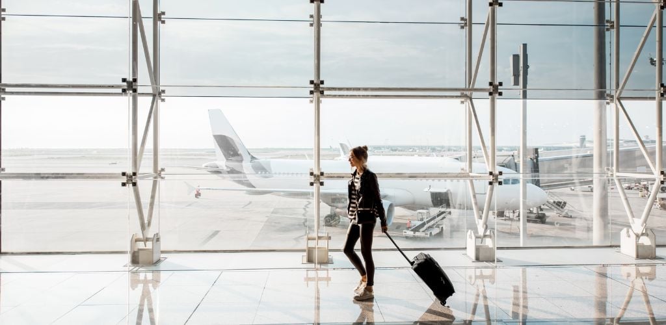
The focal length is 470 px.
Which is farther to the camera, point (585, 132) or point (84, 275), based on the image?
point (585, 132)

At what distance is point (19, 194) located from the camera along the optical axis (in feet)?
19.9

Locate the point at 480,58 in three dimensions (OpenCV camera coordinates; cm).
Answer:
(163, -115, 518)

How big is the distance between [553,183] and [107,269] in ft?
20.3

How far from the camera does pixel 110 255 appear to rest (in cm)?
531

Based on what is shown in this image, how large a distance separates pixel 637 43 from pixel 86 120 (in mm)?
6822

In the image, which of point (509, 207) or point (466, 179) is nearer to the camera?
point (466, 179)

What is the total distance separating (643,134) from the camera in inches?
233

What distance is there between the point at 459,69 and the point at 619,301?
10.2 ft

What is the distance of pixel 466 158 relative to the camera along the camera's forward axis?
5648 mm

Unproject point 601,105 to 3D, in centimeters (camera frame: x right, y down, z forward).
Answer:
(365, -77, 639)

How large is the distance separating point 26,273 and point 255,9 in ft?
12.1

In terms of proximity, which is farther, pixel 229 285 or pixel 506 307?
pixel 229 285

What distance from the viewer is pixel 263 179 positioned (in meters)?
5.22

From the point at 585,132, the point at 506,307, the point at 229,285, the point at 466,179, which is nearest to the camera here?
the point at 506,307

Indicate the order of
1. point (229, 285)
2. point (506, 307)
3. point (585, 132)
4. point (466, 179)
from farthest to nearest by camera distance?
point (585, 132)
point (466, 179)
point (229, 285)
point (506, 307)

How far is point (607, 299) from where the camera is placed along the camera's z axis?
369 centimetres

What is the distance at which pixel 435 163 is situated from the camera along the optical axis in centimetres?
609

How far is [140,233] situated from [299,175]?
1.80m

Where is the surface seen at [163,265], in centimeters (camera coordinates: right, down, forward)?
(-176, 107, 487)

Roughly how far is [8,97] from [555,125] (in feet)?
22.6

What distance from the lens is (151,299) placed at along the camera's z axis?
12.1 feet

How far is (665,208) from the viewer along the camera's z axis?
6.35m
